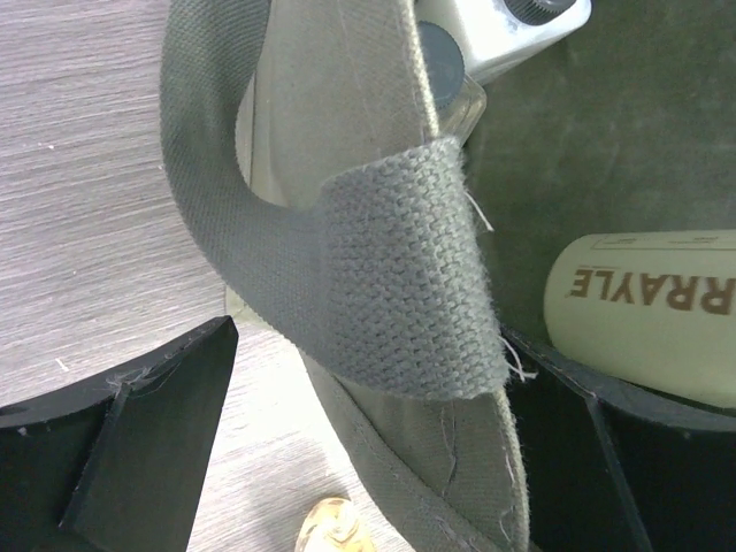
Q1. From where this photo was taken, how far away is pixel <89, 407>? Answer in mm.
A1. 74 mm

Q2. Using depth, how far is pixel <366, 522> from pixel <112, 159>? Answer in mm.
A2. 343 mm

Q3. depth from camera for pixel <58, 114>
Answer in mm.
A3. 289 mm

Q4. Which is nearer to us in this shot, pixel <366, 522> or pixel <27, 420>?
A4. pixel <27, 420>

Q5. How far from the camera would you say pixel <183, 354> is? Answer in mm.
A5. 109 mm

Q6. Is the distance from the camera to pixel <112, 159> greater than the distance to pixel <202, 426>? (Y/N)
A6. Y

